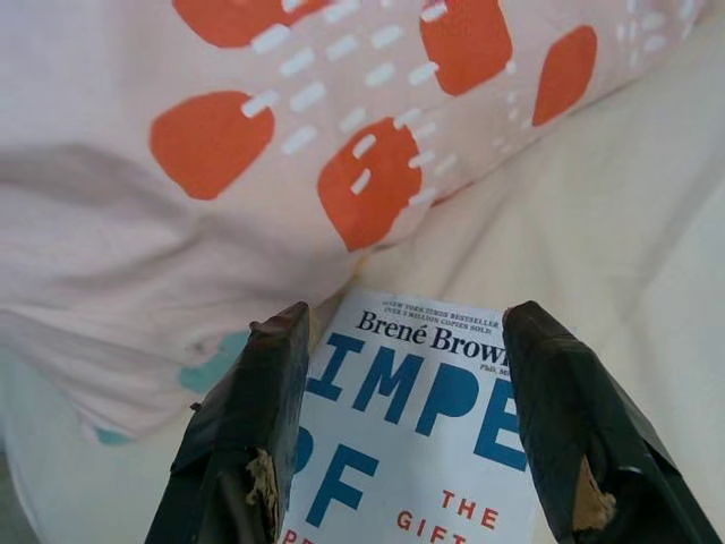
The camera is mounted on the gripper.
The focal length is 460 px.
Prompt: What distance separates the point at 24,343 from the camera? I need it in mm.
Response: 188 mm

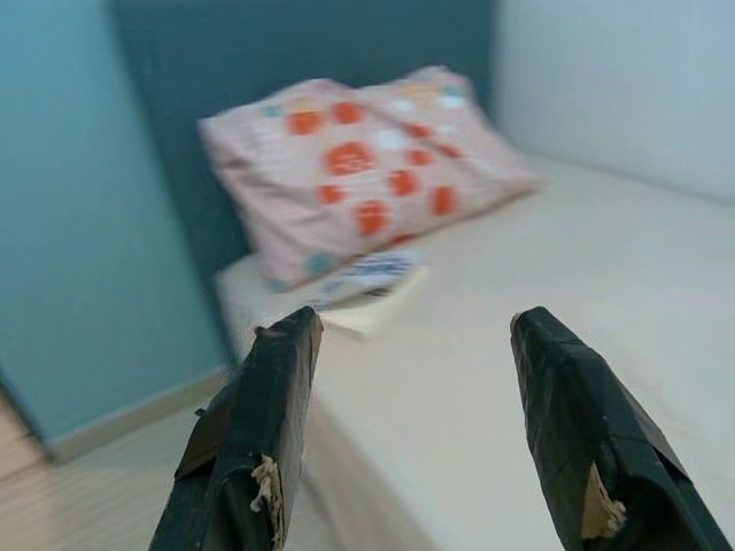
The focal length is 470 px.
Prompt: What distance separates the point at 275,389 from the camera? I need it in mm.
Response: 73 mm

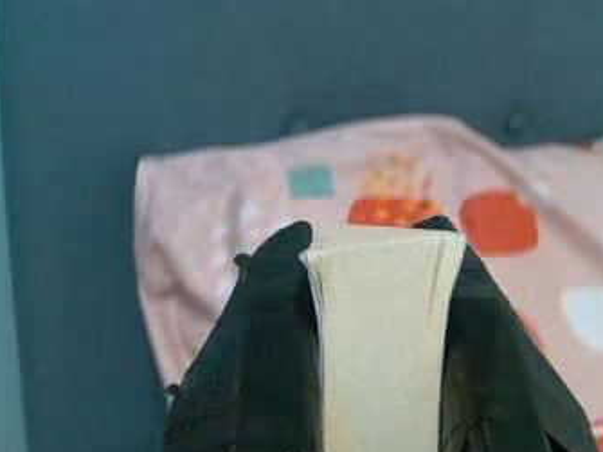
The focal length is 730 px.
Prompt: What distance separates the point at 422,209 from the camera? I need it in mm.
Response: 523 mm

